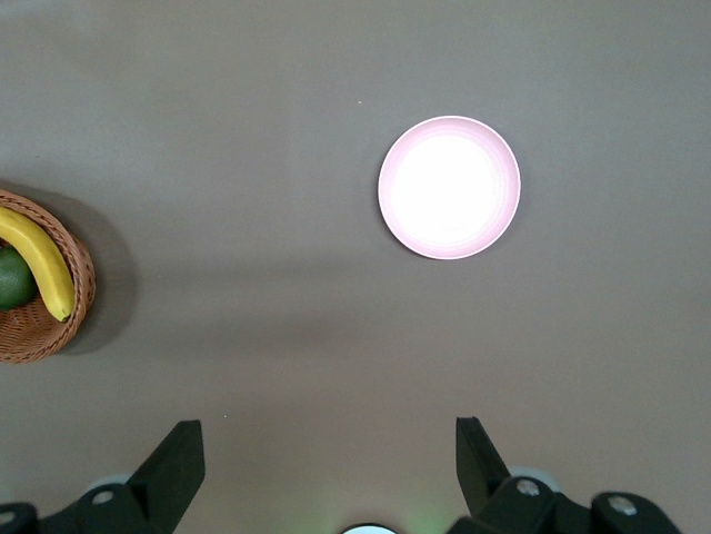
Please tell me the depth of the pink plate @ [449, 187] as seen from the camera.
The depth of the pink plate @ [449, 187] is 611 mm.
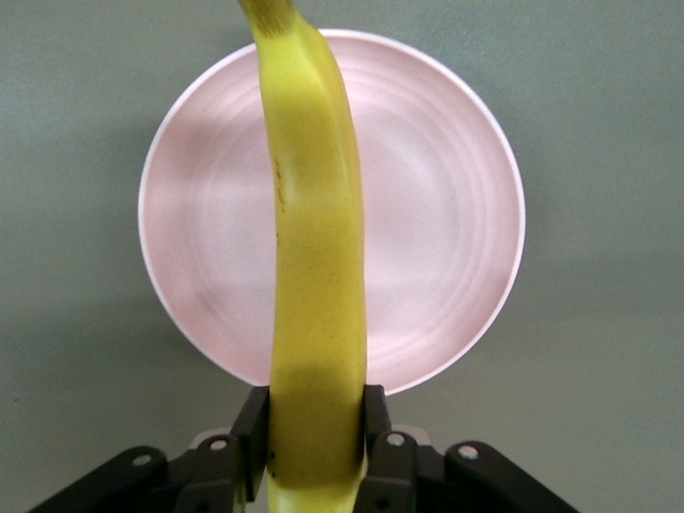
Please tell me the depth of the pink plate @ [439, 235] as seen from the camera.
The depth of the pink plate @ [439, 235] is 230 mm.
